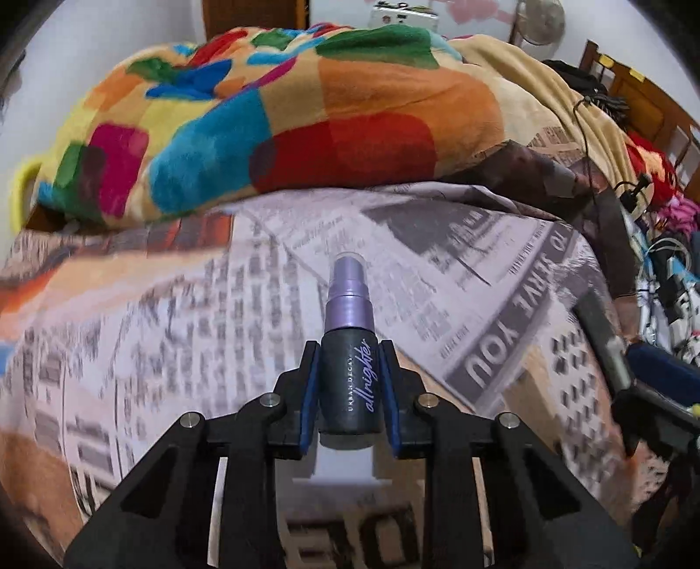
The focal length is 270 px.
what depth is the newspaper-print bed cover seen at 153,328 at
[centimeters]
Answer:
approx. 12.8 centimeters
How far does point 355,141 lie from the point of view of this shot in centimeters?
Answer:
approx. 19.6 centimeters
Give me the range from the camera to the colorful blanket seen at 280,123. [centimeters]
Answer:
approx. 18.5 centimeters
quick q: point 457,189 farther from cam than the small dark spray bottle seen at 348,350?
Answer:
yes
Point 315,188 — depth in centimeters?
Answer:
approx. 21.3 centimeters
